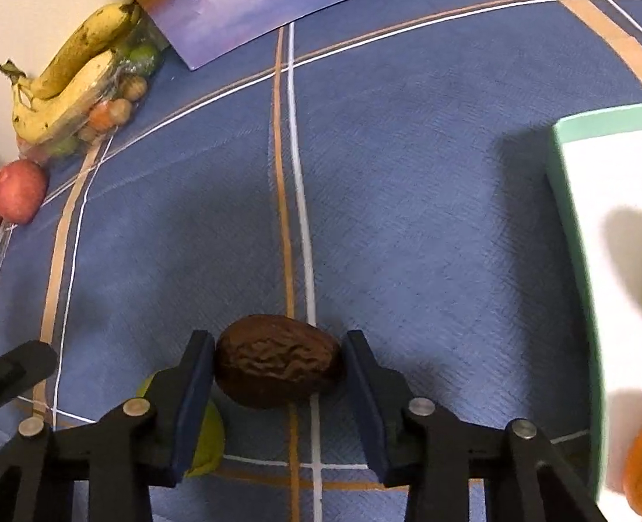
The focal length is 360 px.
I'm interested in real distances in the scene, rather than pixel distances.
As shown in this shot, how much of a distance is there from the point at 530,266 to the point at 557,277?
12 millimetres

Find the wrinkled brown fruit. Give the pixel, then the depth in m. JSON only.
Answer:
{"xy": [277, 368], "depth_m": 0.113}

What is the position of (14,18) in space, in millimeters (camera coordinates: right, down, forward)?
(-346, -286, 225)

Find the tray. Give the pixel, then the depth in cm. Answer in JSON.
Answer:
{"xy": [574, 250], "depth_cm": 10.1}

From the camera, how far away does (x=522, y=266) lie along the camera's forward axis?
0.119 m

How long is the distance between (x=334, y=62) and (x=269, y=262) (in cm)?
13.1

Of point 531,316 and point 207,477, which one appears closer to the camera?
point 531,316

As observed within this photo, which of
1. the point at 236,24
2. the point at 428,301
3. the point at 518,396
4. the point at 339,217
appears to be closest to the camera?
the point at 518,396

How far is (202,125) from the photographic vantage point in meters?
0.226

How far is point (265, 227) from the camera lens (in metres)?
0.171

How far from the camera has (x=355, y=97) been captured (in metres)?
0.178

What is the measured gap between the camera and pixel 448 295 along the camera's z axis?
0.418ft

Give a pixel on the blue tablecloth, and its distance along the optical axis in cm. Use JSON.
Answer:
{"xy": [422, 209], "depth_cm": 14.2}

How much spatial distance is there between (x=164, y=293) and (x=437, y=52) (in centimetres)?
20.4

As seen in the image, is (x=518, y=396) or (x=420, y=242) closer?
(x=518, y=396)

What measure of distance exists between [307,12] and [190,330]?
0.247 meters

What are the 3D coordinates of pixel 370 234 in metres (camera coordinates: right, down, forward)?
(0.021, -0.011, 0.148)

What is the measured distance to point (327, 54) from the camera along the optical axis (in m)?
0.202

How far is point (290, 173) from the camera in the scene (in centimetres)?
17.6

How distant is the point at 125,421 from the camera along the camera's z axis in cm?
6.6
